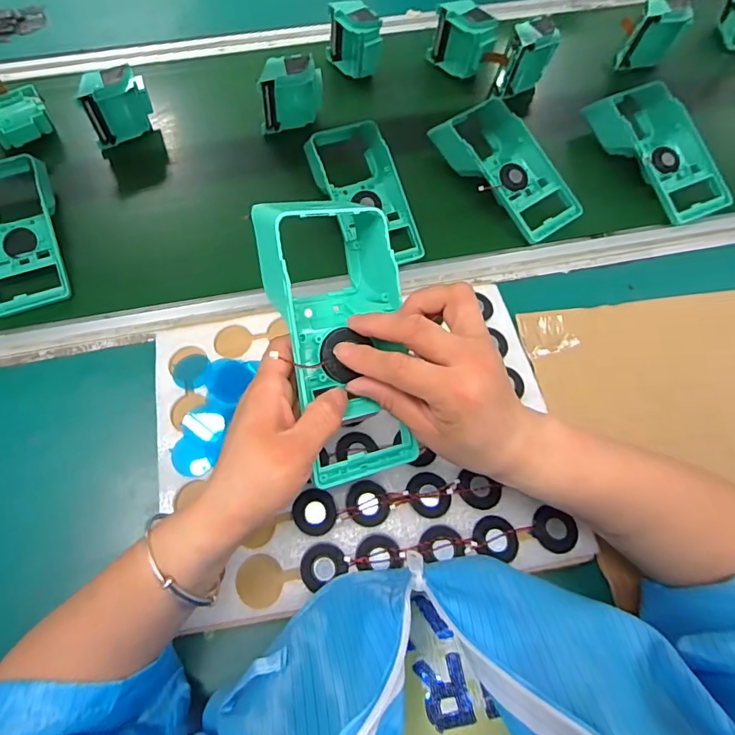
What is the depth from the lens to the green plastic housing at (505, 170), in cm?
54.2
